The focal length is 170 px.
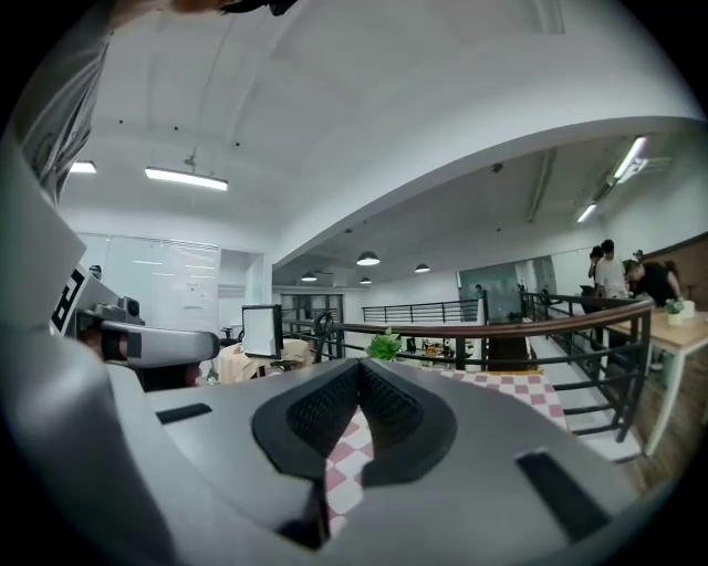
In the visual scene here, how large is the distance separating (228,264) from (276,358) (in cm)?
302.4

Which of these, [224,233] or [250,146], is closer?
[250,146]

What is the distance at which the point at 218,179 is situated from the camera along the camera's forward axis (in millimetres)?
1653

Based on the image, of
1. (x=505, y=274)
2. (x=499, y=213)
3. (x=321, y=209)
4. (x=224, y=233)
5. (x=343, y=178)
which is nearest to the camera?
(x=343, y=178)

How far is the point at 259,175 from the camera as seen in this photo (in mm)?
2630

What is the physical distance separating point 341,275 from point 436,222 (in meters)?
4.232

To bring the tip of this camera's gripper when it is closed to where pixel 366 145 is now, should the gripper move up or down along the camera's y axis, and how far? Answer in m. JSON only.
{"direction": "up", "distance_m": 1.599}

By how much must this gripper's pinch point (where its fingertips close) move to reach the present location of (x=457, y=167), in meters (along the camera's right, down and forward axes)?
(0.748, -0.898, 0.908)

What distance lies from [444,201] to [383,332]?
370.7 centimetres

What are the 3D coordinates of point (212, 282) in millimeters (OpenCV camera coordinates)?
(-2638, 56, 2459)

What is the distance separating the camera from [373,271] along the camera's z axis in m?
7.828

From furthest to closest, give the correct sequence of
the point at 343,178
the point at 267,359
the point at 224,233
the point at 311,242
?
the point at 224,233 → the point at 311,242 → the point at 343,178 → the point at 267,359

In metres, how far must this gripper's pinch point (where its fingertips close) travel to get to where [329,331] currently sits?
1.110

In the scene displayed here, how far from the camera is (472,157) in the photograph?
35.16 inches

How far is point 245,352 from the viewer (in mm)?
1229

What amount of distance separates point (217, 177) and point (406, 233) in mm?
5249

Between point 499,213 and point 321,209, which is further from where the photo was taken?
point 499,213

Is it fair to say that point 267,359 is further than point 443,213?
No

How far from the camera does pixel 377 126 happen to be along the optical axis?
1507mm

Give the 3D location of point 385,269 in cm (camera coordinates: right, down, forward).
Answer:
(119.6, -45.9, 745.1)

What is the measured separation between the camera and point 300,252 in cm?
277.7

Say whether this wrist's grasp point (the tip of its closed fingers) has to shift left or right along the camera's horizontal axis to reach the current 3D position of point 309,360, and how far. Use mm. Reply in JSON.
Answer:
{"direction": "left", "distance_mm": 556}

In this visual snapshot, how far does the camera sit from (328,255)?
6988 millimetres

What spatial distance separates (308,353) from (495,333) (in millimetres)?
1763

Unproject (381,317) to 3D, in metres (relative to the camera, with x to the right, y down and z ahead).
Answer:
(1.090, 1.898, 8.067)

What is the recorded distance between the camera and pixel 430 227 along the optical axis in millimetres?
4890

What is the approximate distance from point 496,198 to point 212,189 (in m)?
6.387
